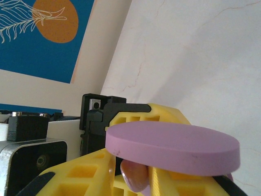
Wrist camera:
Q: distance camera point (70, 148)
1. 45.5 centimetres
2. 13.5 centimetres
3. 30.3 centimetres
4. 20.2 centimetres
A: 2
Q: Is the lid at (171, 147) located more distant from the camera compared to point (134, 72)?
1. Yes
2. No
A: 2
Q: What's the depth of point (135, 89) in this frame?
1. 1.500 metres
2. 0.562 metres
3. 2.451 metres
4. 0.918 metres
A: 2
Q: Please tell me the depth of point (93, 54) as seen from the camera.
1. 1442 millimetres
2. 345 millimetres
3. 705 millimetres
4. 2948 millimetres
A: 3
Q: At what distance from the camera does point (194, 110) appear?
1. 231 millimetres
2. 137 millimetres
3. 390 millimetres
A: 3
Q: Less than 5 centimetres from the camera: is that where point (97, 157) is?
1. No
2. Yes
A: 1
